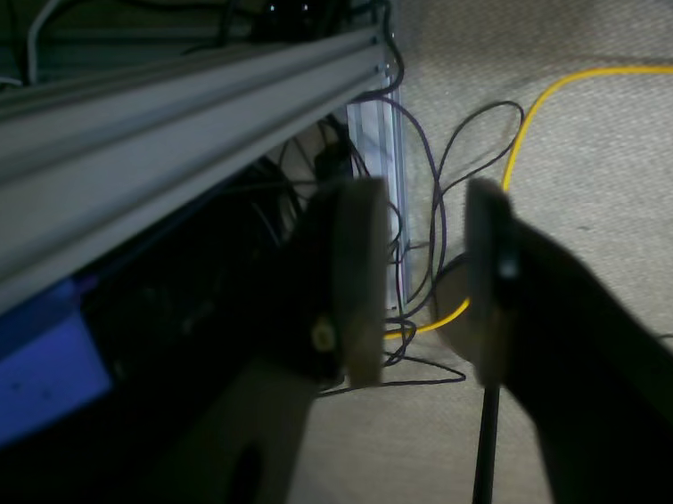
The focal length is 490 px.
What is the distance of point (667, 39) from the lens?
43.6 cm

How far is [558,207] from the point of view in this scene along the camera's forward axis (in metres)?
0.542

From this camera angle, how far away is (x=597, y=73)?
470 mm

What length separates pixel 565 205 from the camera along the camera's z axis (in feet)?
1.765

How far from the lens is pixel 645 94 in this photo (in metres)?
0.461

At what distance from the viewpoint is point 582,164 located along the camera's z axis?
1.677ft

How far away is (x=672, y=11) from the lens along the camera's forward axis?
16.70 inches

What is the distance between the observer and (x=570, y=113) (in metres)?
0.494
